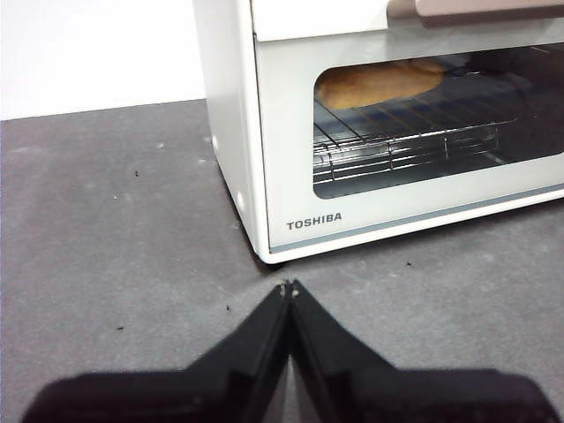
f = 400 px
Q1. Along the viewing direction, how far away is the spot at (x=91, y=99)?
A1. 0.661 m.

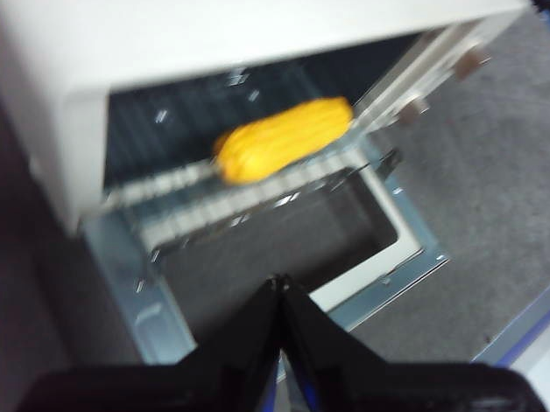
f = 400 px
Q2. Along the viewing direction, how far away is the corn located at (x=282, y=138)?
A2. 0.284 m.

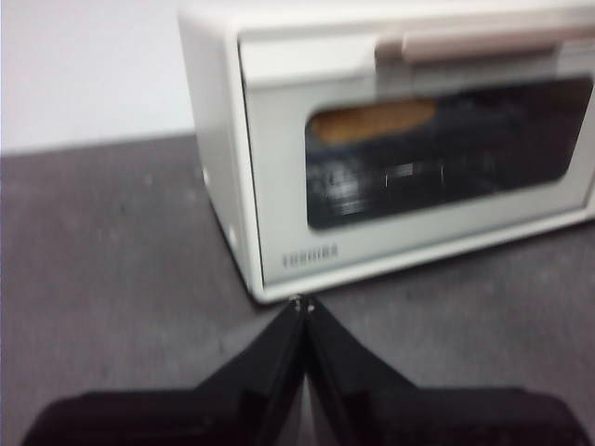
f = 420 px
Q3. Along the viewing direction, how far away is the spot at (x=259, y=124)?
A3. 0.227 m.

